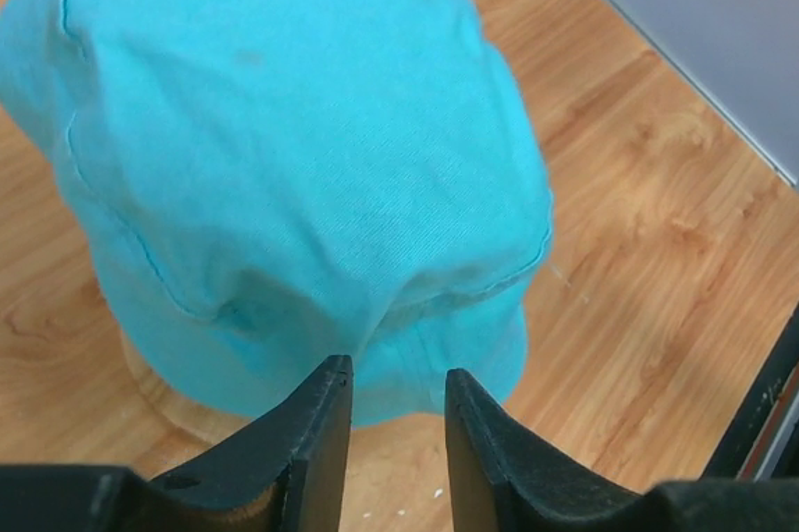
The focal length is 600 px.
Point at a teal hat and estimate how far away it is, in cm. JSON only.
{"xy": [269, 109], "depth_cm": 14.9}
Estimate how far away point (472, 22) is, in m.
0.186
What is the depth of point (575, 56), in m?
0.556
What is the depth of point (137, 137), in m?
0.149
